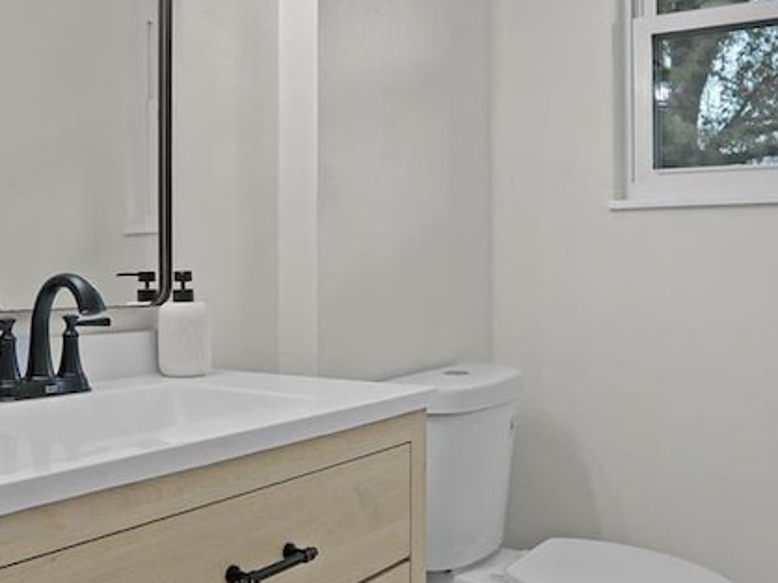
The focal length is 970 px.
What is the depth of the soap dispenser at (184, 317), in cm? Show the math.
Endpoints: (184, 270), (183, 378)
True size: about 18.8 cm
Apparent size = sqrt((184 - 183)^2 + (378 - 270)^2) = 108 px
Distance from the camera = focal length * true size / apparent size = 970 * 18.8 / 108 = 168.9 cm
